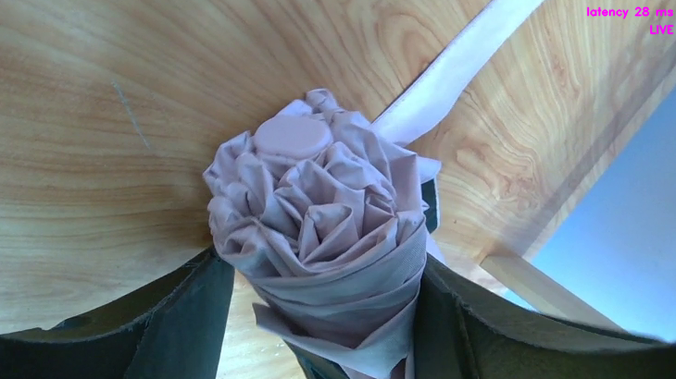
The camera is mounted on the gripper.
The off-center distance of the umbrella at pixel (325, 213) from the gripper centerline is 0.4 centimeters right.
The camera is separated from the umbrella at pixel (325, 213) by 10.6 centimeters.
